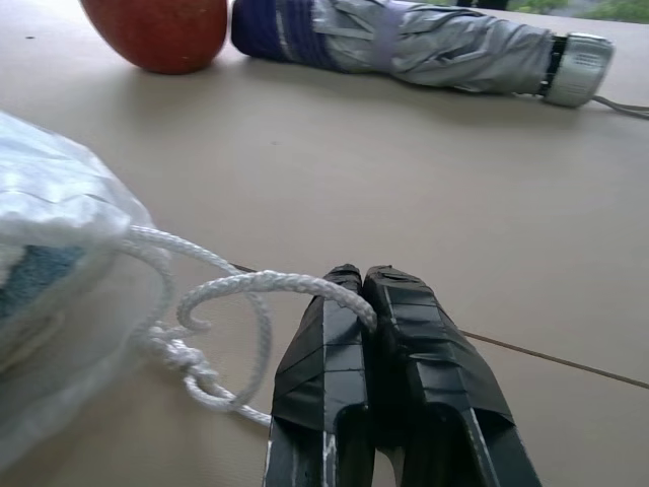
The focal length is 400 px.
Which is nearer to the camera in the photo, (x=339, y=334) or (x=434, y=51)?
(x=339, y=334)

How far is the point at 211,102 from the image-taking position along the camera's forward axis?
0.769 ft

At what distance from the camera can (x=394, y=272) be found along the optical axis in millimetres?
87

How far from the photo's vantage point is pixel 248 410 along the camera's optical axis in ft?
0.336

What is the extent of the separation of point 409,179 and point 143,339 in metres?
0.124

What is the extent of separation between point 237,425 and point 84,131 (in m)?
0.179

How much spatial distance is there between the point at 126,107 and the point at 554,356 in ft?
0.785

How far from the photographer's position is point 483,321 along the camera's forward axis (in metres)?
0.123

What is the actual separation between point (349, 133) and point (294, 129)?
2.9 centimetres

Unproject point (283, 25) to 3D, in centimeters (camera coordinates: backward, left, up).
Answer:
(-25.1, 2.3, 13.9)

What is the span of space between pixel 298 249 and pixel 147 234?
0.205 ft

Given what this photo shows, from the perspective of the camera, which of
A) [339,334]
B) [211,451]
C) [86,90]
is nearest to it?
[339,334]

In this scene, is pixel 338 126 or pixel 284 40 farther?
pixel 284 40

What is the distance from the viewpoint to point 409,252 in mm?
144

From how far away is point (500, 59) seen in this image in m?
0.227

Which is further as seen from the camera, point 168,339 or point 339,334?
point 168,339

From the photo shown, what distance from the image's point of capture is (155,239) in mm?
91

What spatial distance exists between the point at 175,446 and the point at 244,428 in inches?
0.65

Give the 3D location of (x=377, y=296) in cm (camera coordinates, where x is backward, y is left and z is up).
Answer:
(-7.4, -1.1, -1.0)

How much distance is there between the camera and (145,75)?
0.853 feet

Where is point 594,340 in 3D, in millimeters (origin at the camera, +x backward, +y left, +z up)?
(-118, -82, -28)

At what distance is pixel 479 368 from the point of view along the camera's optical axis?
63 millimetres

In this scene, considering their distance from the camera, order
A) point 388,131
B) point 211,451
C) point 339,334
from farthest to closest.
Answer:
point 388,131 → point 211,451 → point 339,334
